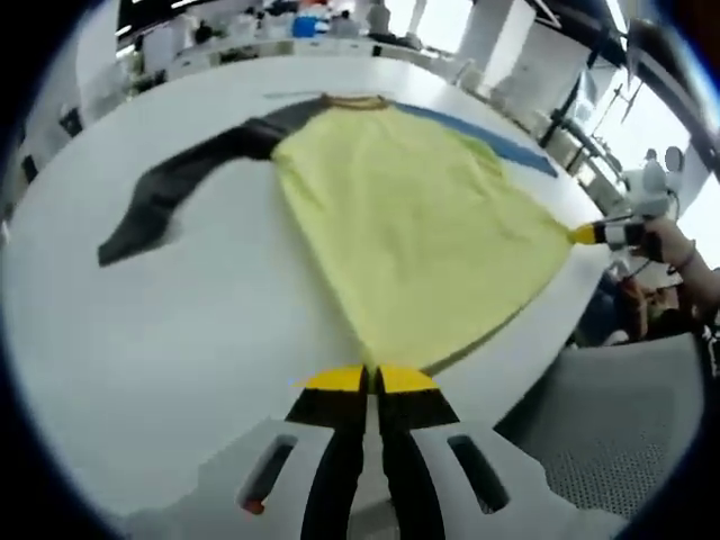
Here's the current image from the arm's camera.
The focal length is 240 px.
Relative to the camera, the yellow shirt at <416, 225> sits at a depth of 20.5 centimetres.
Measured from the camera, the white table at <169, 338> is 11.9 centimetres away.
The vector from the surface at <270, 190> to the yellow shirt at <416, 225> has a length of 14.1 centimetres.
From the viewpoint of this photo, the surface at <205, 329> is 13.1 centimetres away.
